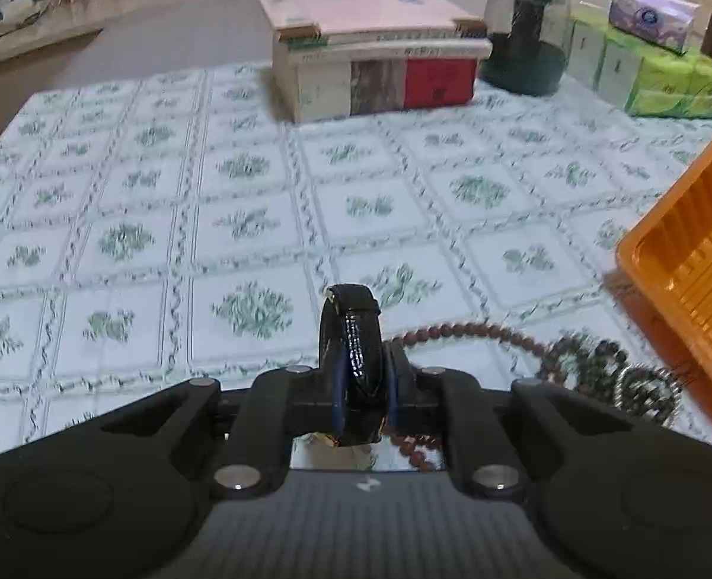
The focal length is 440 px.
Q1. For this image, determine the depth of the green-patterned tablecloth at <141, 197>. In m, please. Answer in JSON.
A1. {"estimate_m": 0.345}

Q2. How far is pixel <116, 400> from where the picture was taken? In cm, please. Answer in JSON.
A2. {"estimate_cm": 22.2}

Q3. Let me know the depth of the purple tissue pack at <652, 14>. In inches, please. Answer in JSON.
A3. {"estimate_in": 17.5}

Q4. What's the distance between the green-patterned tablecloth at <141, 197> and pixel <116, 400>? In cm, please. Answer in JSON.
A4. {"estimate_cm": 19.4}

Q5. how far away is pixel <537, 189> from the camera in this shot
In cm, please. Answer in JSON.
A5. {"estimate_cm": 35.7}

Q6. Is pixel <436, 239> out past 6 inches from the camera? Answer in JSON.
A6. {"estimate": true}

